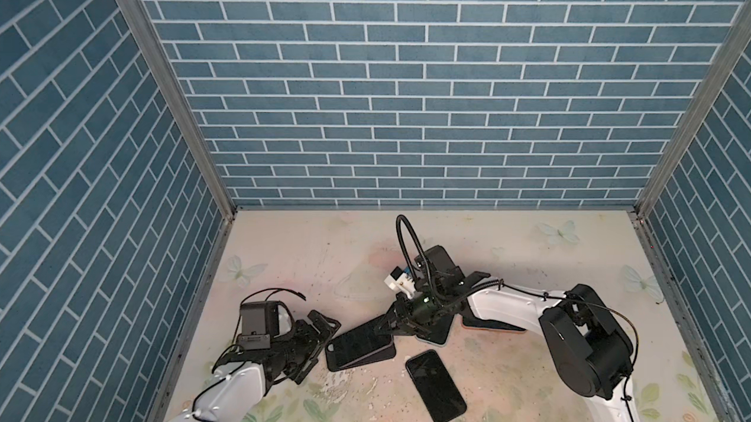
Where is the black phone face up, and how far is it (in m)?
(441, 399), 0.887 m
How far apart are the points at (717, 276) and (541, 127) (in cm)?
52.4
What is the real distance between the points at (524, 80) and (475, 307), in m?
0.552
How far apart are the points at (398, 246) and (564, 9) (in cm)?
57.5
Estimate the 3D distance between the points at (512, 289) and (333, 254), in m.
0.586
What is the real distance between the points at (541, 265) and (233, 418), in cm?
80.7
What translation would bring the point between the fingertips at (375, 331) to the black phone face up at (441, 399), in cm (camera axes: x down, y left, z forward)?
13.4, -13.6, -2.4
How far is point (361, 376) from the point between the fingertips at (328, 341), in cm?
10.1
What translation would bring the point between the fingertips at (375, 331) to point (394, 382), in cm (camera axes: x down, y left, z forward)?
10.8, -3.8, 0.1
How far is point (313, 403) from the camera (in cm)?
88.4
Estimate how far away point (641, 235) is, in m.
1.219
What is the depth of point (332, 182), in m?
1.211
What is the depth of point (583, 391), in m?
0.584
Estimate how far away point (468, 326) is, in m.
0.989
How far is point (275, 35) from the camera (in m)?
0.894
